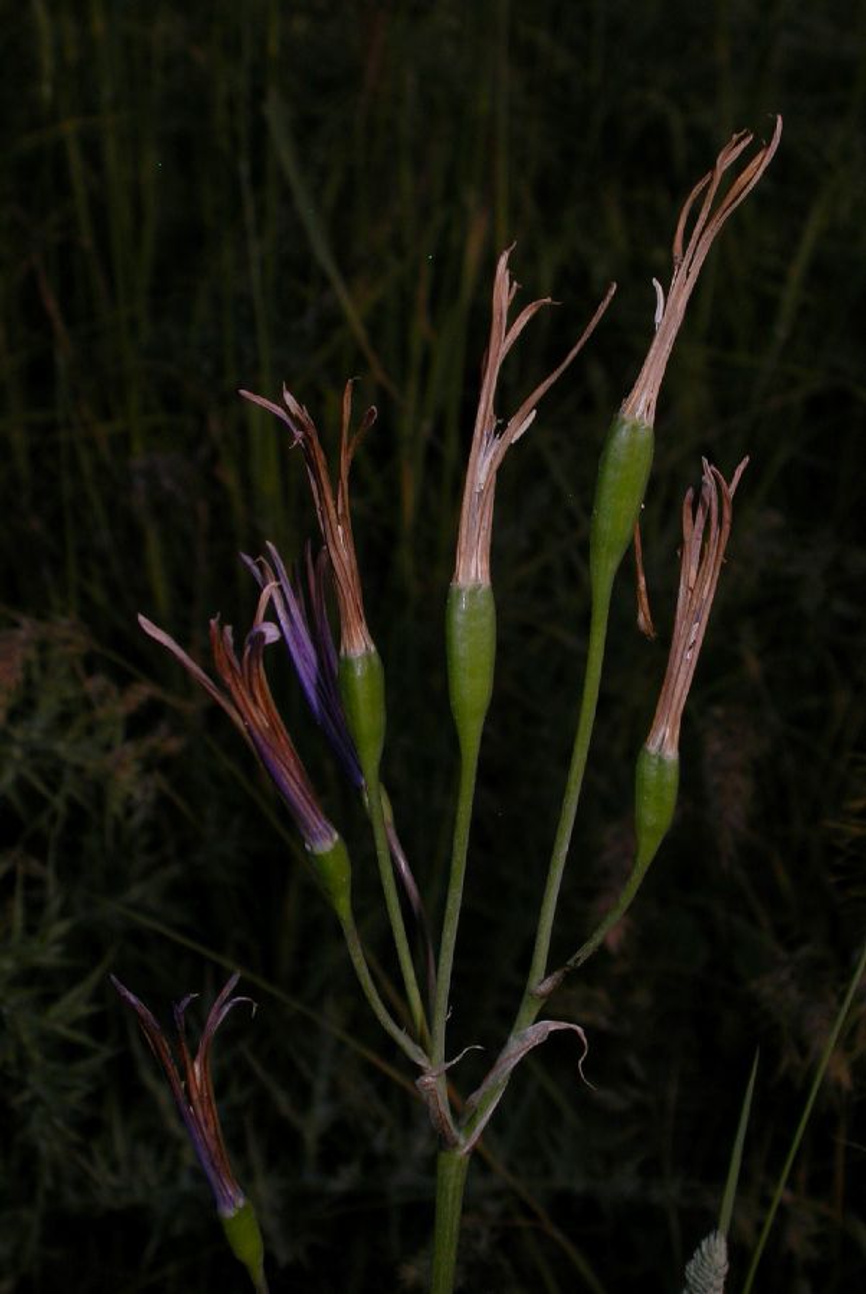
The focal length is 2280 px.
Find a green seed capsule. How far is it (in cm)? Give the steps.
Location: (619, 496)
Opposite edges: (597, 595), (635, 419)
Size in pixels = sqrt((635 - 597)^2 + (595 - 419)^2) = 180 px
Real size ≈ 1.9 cm
Distance = focal length * real size / size in pixels = 2280 * 1.9 / 180 = 24.1 cm
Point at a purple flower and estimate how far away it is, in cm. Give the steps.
Location: (256, 715)
Opposite edges: (210, 623), (328, 847)
Size in pixels = sqrt((328 - 210)^2 + (847 - 623)^2) = 253 px
Real size ≈ 2.7 cm
Distance = focal length * real size / size in pixels = 2280 * 2.7 / 253 = 24.3 cm
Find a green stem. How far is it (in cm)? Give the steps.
Location: (558, 843)
Opposite edges: (468, 1136), (610, 584)
Size in pixels = sqrt((610 - 468)^2 + (1136 - 584)^2) = 570 px
Real size ≈ 5.9 cm
Distance = focal length * real size / size in pixels = 2280 * 5.9 / 570 = 23.6 cm
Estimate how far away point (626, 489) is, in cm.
23.6
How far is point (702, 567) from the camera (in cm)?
23.7
